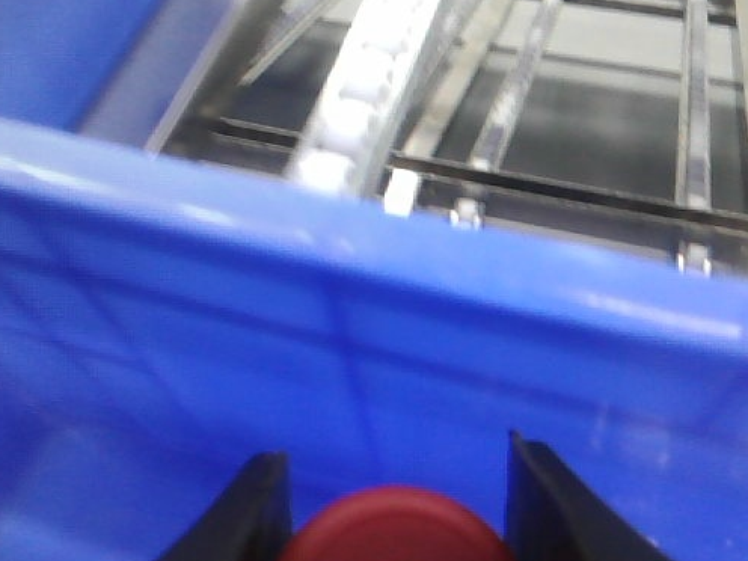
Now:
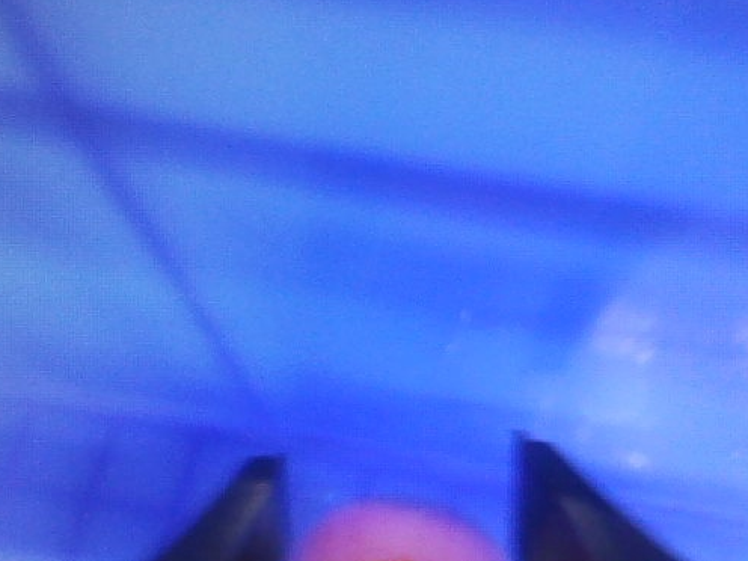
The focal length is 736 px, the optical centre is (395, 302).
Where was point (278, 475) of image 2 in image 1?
on the gripper
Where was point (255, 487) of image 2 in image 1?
on the gripper
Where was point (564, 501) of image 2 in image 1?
on the gripper
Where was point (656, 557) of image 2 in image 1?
on the gripper
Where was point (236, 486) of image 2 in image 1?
on the gripper
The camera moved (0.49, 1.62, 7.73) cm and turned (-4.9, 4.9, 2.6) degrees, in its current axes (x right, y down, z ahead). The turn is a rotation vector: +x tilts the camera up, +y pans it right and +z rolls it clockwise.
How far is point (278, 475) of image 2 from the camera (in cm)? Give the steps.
Match in image 1: it moves with the camera, so can't triangulate
Depth by eye ~ 10.4 cm
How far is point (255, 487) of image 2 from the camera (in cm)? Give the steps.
Match in image 1: it moves with the camera, so can't triangulate
Depth by eye ~ 9.9 cm
